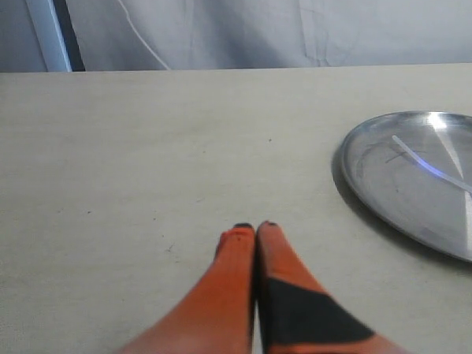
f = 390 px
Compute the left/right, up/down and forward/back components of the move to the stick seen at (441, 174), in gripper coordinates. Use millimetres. Right: 202 millimetres / down: 102 millimetres / forward: 281 millimetres.
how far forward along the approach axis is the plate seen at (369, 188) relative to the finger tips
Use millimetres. 256 millimetres.
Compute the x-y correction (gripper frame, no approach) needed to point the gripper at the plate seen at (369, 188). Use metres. Right: 0.120 metres / down: 0.106 metres.
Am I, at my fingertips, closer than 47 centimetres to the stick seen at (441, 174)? Yes.
